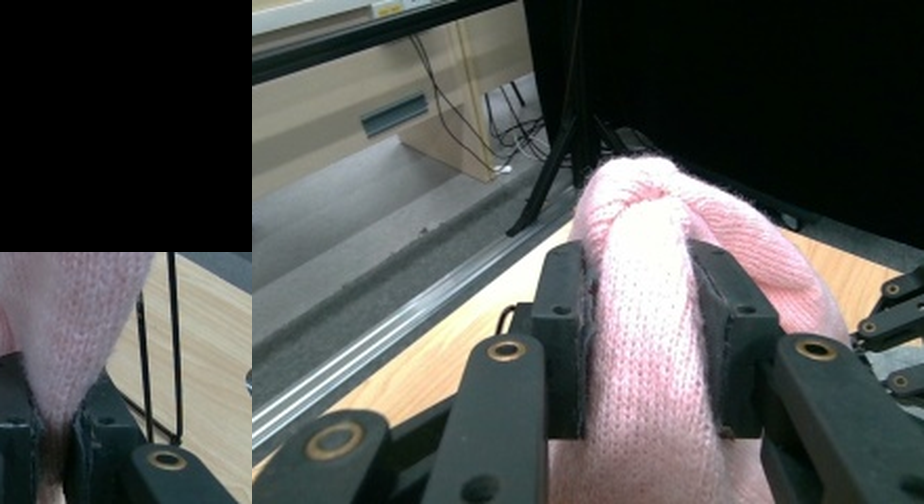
depth from camera for pixel (64, 397)
(A) 8.6 centimetres (B) 16.0 centimetres
A
What's the camera depth reading for pixel (80, 301)?
(A) 28.8 centimetres (B) 56.4 centimetres (C) 14.7 centimetres (D) 7.5 centimetres
D
In terms of depth, which comes first from the camera: pixel (106, 316) or pixel (230, 263)?
(A) pixel (106, 316) (B) pixel (230, 263)
A
From where the camera is, is pixel (159, 370) the more distant one compared to pixel (29, 261)?
(A) No (B) Yes
B
Is pixel (230, 377) in excess of 21 centimetres from the lens?
(A) Yes (B) No
A
Say how far pixel (106, 316) is from pixel (159, 370).
(A) 14.4 centimetres (B) 25.7 centimetres
B
